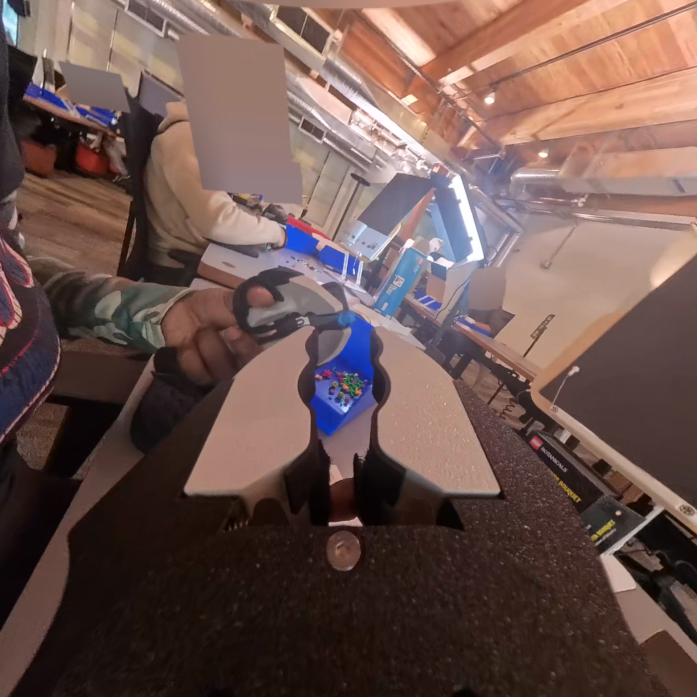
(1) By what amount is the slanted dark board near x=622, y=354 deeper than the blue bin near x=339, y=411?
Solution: Around 11.1 cm.
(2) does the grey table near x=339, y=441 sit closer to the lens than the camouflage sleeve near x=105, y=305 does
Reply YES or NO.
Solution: NO.
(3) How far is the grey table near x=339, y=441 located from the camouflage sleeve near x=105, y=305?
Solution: Around 30.9 cm.
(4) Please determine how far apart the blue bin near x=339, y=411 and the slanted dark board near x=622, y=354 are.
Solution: Around 49.5 cm.
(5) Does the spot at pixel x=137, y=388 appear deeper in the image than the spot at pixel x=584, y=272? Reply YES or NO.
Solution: NO.
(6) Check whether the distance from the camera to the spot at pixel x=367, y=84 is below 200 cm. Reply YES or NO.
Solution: NO.
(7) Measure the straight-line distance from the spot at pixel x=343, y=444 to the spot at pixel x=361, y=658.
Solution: Around 39.0 cm.
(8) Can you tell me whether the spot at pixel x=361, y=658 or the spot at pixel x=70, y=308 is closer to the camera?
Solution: The spot at pixel x=361, y=658.
